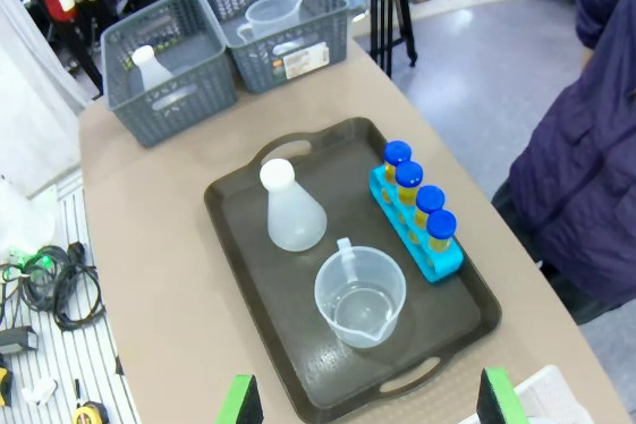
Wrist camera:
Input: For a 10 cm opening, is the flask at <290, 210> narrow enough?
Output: yes
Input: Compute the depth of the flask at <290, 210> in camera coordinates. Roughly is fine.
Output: 50 cm
